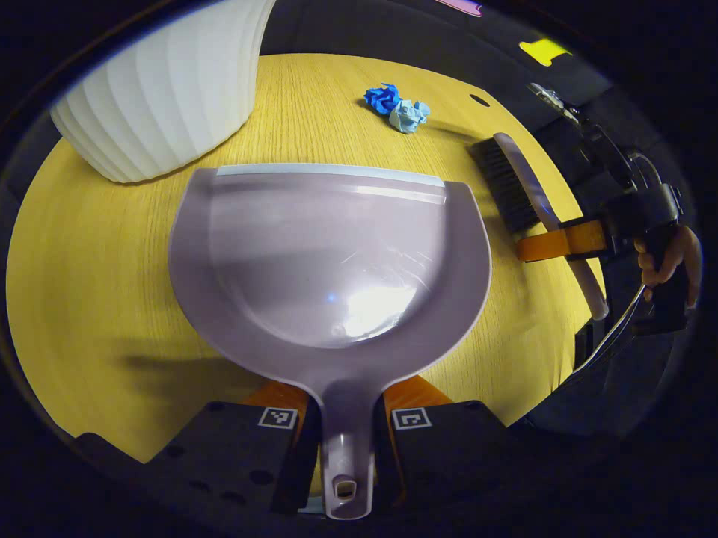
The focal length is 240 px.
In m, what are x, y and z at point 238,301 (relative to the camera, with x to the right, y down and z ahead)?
(-0.069, 0.021, 0.125)

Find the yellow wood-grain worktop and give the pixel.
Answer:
[90, 299]

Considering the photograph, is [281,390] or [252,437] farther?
[281,390]

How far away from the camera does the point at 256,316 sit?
0.411 feet

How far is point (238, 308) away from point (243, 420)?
0.08 m

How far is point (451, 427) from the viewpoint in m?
0.06

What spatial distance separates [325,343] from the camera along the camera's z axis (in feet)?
0.42

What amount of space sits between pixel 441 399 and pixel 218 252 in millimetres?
149

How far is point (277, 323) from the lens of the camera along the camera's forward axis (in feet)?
0.42

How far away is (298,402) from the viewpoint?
0.277 feet

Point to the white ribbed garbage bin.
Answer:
(165, 89)

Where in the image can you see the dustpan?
[330,261]

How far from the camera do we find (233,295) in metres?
0.12

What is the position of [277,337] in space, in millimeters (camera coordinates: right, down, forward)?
(-45, 44, 123)

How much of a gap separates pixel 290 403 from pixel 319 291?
0.242ft

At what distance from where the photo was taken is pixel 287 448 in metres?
0.05

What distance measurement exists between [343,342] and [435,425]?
76 millimetres

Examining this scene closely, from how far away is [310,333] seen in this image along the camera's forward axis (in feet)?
0.42

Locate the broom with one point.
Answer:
(528, 195)

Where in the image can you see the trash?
[399, 107]

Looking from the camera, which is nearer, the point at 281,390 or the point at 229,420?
the point at 229,420
